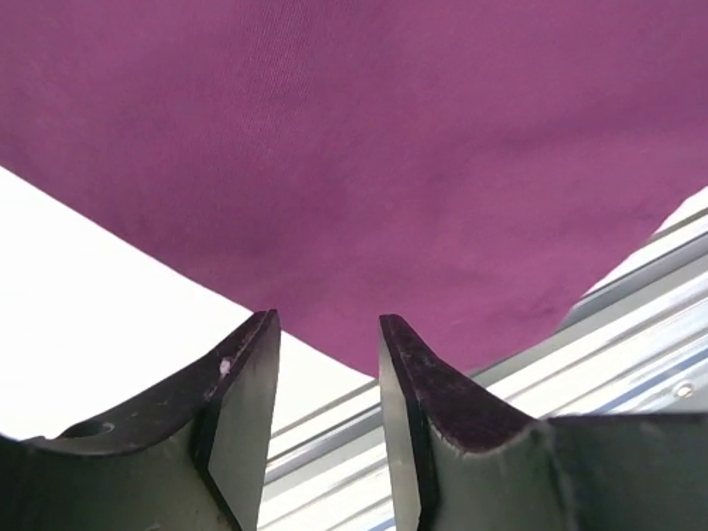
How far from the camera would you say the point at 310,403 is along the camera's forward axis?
0.729 feet

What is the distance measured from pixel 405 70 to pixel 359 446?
0.164 meters

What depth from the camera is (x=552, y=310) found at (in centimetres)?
23.2

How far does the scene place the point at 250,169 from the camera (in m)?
0.160

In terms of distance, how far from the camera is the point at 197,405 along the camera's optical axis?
85mm

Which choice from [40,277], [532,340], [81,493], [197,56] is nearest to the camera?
[81,493]

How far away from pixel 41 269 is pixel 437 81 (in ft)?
0.417

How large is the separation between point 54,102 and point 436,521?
0.129 meters

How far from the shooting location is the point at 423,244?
19.4cm

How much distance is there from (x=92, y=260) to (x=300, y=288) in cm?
6.5

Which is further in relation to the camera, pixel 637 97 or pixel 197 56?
pixel 637 97

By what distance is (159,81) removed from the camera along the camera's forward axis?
0.458 ft

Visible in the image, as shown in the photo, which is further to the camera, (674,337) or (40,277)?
(674,337)

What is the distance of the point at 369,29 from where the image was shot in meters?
0.148

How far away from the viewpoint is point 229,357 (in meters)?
0.109

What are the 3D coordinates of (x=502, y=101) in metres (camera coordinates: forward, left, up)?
(0.173, -0.046, 0.051)

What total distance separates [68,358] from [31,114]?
80mm

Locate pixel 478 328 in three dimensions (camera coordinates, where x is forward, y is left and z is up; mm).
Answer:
(225, -50, -25)

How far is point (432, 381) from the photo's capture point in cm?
9.5

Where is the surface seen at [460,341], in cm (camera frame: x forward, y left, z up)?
(22.5, -4.3, -3.1)

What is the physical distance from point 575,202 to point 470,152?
0.169 feet

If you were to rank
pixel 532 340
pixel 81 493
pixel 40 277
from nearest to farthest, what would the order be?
pixel 81 493
pixel 40 277
pixel 532 340
